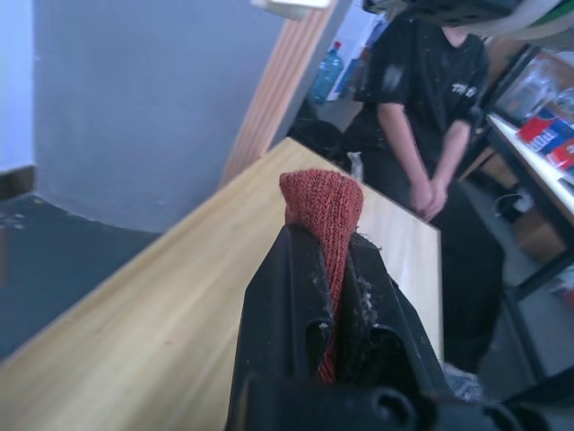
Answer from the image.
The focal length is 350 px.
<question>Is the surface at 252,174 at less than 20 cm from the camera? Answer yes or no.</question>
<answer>no</answer>
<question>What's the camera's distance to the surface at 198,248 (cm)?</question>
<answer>Around 34 cm.</answer>
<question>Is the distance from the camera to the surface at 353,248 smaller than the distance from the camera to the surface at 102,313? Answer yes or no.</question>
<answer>yes</answer>
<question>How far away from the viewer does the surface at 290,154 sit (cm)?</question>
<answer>The surface at 290,154 sits about 56 cm away.</answer>
